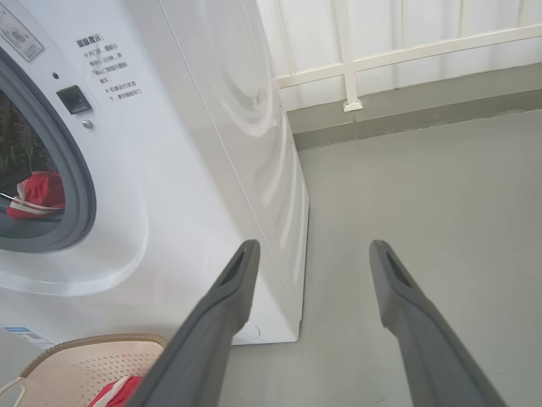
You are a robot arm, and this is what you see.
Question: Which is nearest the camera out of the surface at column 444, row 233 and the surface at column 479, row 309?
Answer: The surface at column 479, row 309.

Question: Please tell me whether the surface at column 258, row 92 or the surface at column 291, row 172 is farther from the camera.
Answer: The surface at column 291, row 172.

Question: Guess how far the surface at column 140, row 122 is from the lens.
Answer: 22.8 centimetres.

